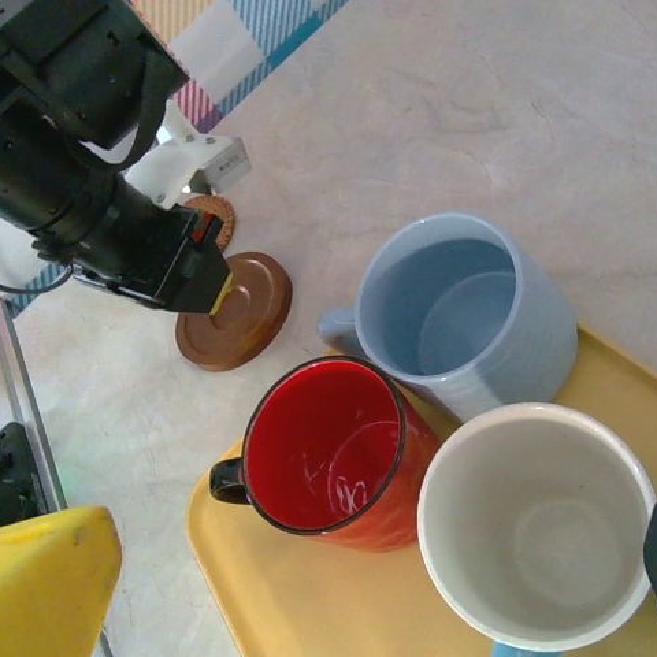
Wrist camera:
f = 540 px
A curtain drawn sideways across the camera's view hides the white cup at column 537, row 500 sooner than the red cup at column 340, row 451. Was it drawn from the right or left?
Right.
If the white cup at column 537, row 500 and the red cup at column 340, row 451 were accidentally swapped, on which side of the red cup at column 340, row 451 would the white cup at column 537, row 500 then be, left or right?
Left.
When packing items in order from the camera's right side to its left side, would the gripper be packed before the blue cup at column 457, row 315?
No.
